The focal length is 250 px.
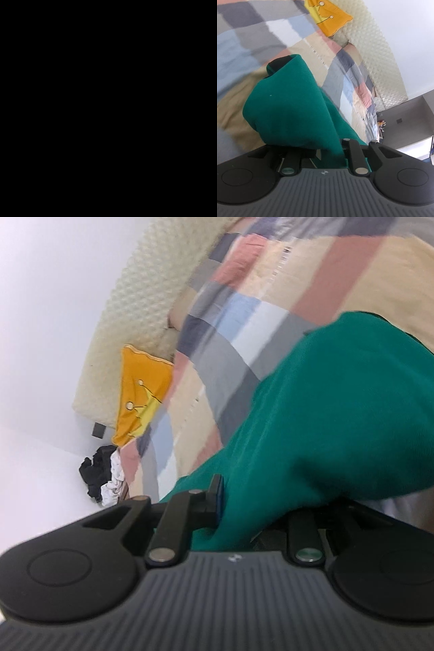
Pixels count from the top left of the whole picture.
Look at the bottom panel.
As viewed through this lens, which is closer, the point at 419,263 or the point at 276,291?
the point at 419,263

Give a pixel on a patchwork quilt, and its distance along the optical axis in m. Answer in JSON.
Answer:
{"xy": [266, 298], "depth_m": 0.634}

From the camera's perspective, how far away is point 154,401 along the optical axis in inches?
48.01

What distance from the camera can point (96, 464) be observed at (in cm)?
168.6

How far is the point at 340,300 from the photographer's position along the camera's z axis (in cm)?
35.3

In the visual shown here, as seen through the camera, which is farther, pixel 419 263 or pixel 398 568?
pixel 419 263

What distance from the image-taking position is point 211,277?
0.859 m

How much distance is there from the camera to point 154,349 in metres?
1.285

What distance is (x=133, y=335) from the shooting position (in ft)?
4.045

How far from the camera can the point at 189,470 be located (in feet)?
2.258

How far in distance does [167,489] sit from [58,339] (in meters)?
1.170

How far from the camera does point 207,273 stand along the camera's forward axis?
96.6 centimetres

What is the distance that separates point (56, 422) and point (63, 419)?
81 millimetres

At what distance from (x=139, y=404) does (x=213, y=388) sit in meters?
0.709

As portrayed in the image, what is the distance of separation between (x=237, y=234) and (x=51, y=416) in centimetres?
163.4

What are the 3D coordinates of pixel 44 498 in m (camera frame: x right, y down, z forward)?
(-1.161, 0.438, 1.350)

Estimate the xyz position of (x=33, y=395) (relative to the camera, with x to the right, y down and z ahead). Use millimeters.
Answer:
(-1285, -248, 1398)
